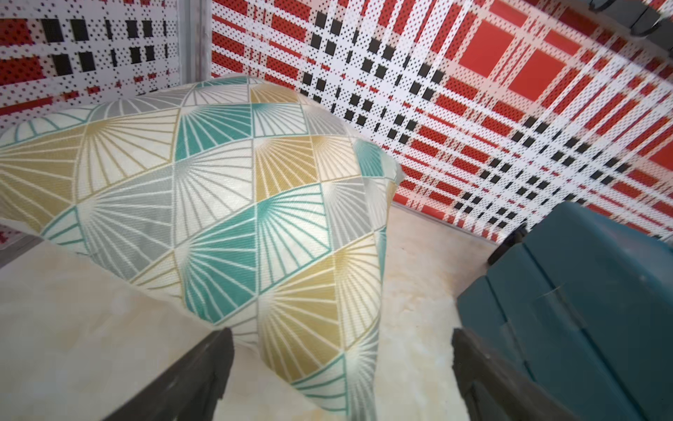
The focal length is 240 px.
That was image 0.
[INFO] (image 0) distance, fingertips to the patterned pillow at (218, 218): 6.2 inches.
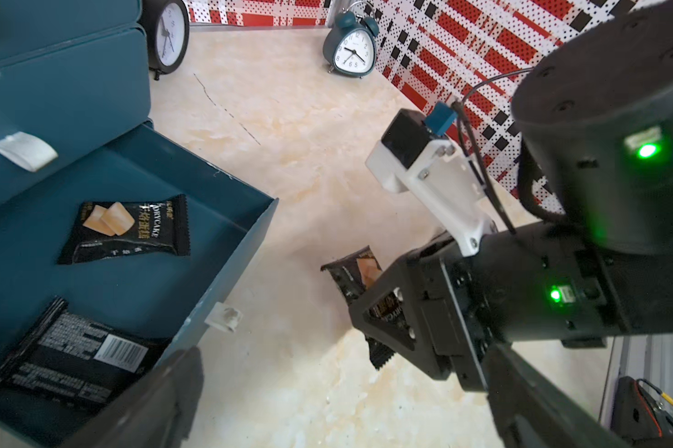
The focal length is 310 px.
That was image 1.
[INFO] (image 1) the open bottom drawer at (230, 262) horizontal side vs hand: Left.
